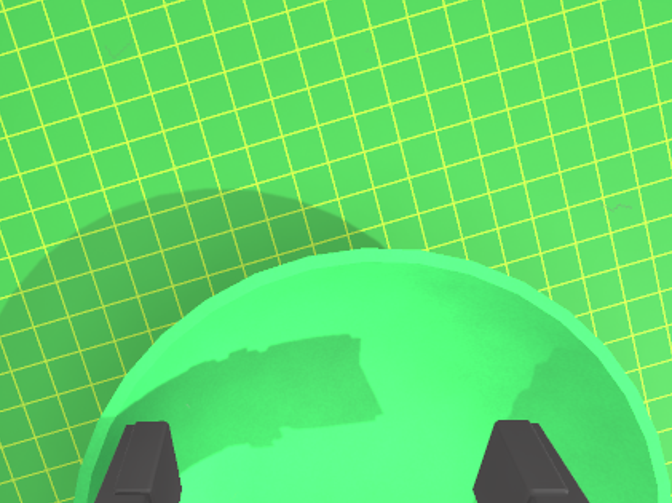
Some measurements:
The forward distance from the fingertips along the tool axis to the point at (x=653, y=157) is 7cm.
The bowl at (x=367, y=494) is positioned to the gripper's right.
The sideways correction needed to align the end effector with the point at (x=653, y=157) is 10cm right.
